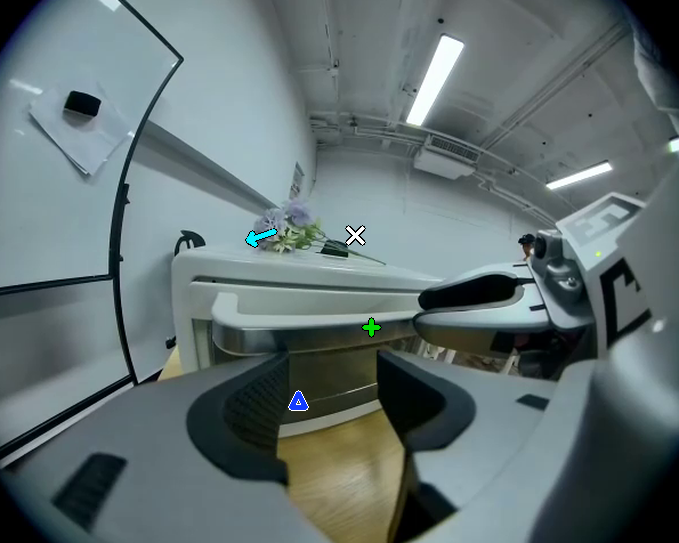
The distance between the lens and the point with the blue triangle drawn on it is 0.6 ft.
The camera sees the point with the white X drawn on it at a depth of 9.8 ft.
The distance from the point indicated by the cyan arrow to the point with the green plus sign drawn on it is 6.0 ft.
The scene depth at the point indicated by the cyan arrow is 5.4 ft.
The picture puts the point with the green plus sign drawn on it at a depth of 0.4 ft.
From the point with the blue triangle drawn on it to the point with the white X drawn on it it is 9.7 ft.
